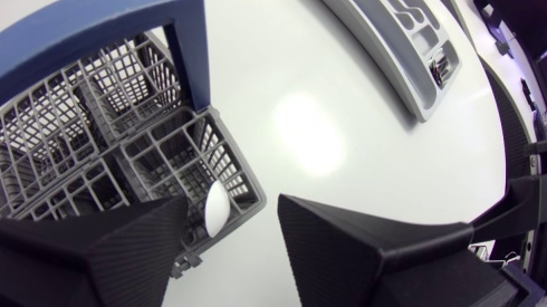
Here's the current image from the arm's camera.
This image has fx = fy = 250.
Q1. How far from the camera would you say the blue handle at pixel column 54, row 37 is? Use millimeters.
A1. approximately 33 millimeters

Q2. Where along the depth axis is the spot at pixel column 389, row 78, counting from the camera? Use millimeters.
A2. approximately 352 millimeters

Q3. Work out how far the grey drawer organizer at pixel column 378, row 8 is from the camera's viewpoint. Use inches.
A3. approximately 13.8 inches

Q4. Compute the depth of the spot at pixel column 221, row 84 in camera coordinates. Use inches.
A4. approximately 10.8 inches

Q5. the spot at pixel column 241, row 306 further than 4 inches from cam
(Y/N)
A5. Y

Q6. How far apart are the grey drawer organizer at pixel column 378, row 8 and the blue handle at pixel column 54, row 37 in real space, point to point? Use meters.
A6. approximately 0.447 meters

